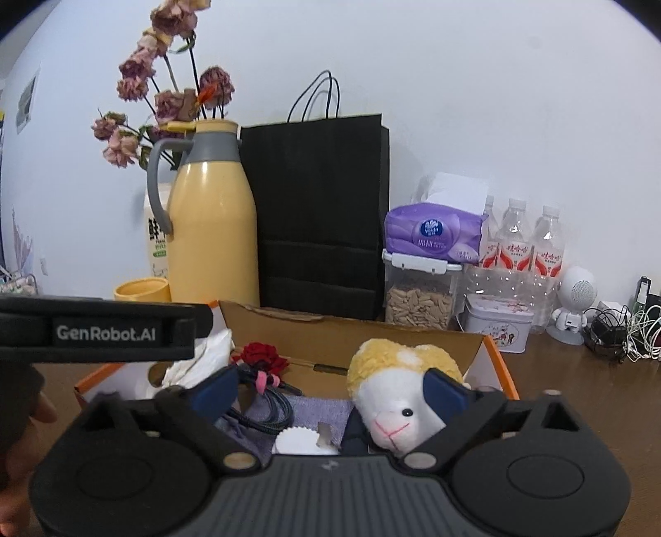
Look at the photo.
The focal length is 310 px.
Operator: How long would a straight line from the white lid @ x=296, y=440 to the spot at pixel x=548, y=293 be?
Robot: 46.6 cm
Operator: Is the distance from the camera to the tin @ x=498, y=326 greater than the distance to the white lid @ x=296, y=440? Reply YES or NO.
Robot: YES
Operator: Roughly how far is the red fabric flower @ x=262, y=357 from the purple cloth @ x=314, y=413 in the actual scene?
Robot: 8.2 cm
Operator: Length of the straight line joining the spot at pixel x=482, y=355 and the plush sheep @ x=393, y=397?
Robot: 15.6 cm
